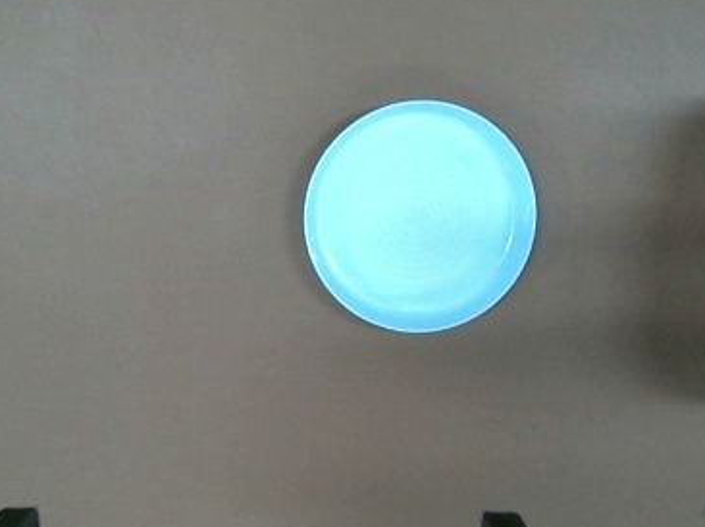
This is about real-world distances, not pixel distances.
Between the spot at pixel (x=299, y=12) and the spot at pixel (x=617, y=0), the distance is 253 millimetres.
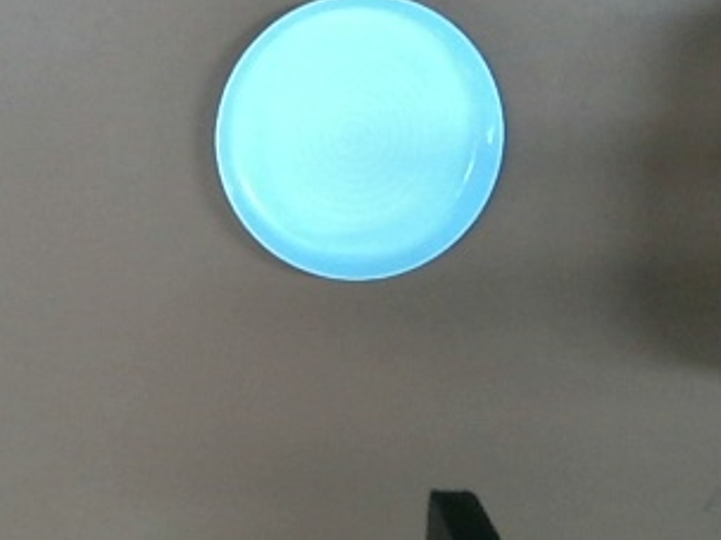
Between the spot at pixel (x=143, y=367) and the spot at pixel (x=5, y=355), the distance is 94 millimetres.
